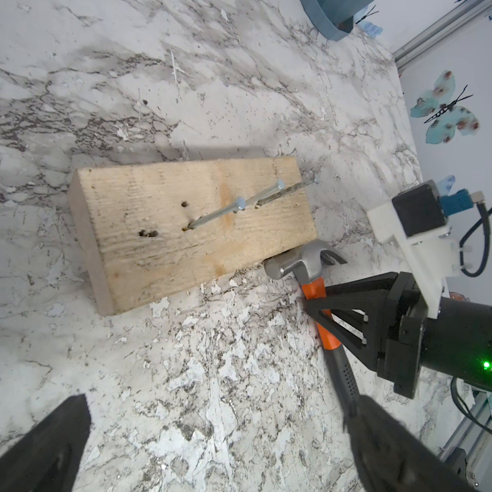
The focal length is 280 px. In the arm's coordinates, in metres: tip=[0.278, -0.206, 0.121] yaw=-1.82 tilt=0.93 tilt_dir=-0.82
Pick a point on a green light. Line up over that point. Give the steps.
Green light: at (486, 365)
Spot straight below the gripper: (115, 372)
Error right in the picture ≈ 0.196 m
Error up in the picture ≈ 0.003 m
Picture right, in the arm's axes = (cos(yaw), sin(yaw)) = (cos(-1.82), sin(-1.82)) = (-0.247, -0.969)
Picture up, in the arm's axes = (-sin(yaw), cos(yaw)) = (0.969, -0.247)
Move = error right × picture right + error up × picture up = 0.196 × (-0.247, -0.969) + 0.003 × (0.969, -0.247) = (-0.046, -0.191) m
Target = tip + move = (0.278, -0.206) + (-0.046, -0.191) = (0.232, -0.397) m
Distance to move = √((-0.046)² + (-0.191)²) = 0.196 m
Lined up already (within 0.02 m)? 0.196 ≥ 0.02, so no
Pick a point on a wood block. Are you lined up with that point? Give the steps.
Wood block: at (190, 236)
Spot straight below the gripper: (115, 372)
Error right in the picture ≈ 0.030 m
Error up in the picture ≈ 0.082 m
Picture right, in the arm's axes = (cos(yaw), sin(yaw)) = (cos(-1.82), sin(-1.82)) = (-0.247, -0.969)
Picture up, in the arm's axes = (-sin(yaw), cos(yaw)) = (0.969, -0.247)
Move = error right × picture right + error up × picture up = 0.030 × (-0.247, -0.969) + 0.082 × (0.969, -0.247) = (0.072, -0.049) m
Target = tip + move = (0.278, -0.206) + (0.072, -0.049) = (0.350, -0.255) m
Distance to move = √(0.072² + (-0.049)²) = 0.087 m
Lined up (within 0.02 m)? 0.087 ≥ 0.02, so no
